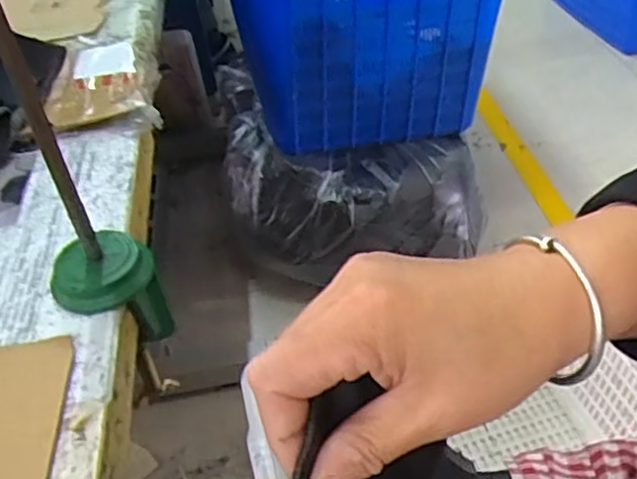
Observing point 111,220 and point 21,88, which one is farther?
point 111,220

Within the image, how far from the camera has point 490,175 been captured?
1634 millimetres

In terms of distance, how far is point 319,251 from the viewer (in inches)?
49.71

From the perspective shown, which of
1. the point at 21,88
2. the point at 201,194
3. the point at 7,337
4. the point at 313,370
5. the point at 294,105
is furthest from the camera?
the point at 201,194

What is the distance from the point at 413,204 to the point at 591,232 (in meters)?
0.957

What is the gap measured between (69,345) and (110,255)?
62 millimetres

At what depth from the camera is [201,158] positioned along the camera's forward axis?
5.948 feet

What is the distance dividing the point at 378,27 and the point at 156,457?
844 mm

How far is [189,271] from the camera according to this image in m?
1.495

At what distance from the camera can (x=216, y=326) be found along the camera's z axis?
1.361 m

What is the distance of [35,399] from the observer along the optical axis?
346 mm

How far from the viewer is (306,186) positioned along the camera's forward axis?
1.209m

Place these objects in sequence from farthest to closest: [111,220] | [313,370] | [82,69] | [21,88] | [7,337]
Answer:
1. [82,69]
2. [111,220]
3. [7,337]
4. [21,88]
5. [313,370]

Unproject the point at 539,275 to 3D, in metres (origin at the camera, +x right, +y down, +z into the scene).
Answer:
(0.082, 0.013, 0.242)

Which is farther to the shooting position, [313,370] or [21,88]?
[21,88]

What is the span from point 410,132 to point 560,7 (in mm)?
1210

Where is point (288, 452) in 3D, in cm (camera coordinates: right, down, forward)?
(-1.1, 7.7, 23.4)

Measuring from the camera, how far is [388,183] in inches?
47.64

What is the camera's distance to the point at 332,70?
3.754ft

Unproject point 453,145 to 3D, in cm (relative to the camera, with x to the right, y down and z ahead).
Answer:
(27.1, -18.7, 130.3)

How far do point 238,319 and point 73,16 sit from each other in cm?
77.2

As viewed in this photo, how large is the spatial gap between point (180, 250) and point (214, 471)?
607 mm

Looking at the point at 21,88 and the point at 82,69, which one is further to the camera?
the point at 82,69
